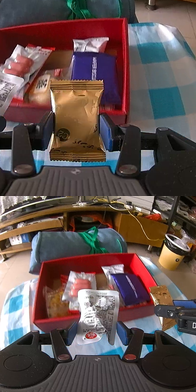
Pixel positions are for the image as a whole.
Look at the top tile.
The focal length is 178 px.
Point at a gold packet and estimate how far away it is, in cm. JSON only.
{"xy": [76, 119], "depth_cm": 13.5}
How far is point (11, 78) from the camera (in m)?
0.21
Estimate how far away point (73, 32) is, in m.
0.34
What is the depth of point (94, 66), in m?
0.28
